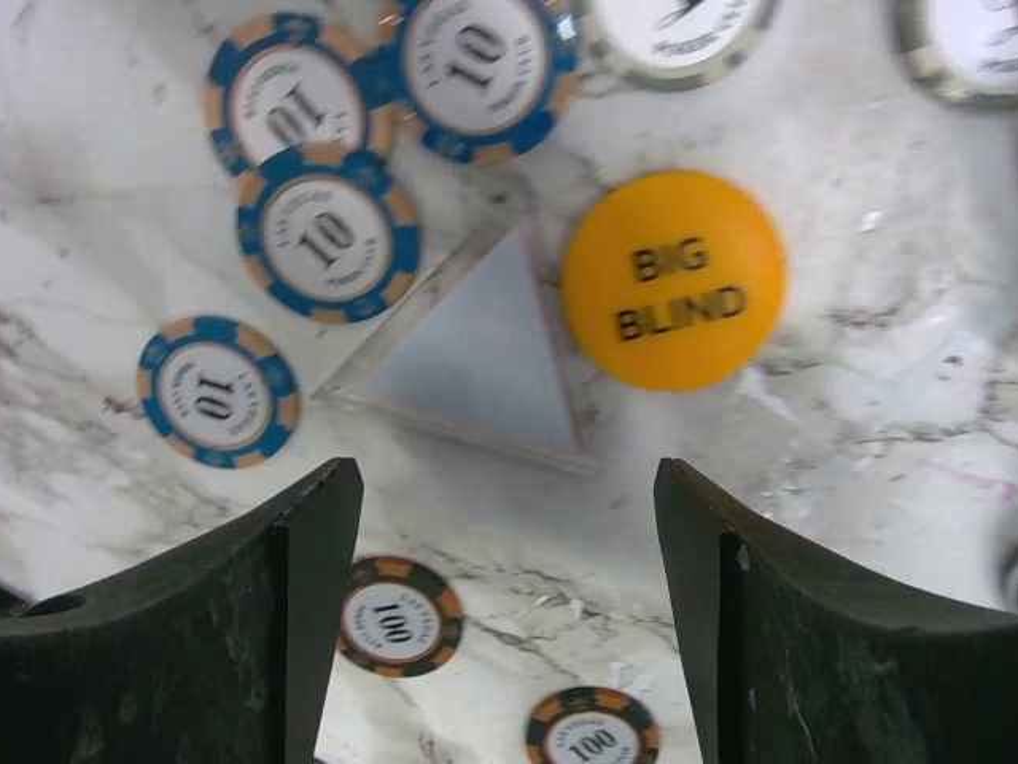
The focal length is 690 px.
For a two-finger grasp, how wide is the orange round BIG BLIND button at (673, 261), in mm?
48 mm
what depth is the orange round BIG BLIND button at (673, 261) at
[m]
0.15 m
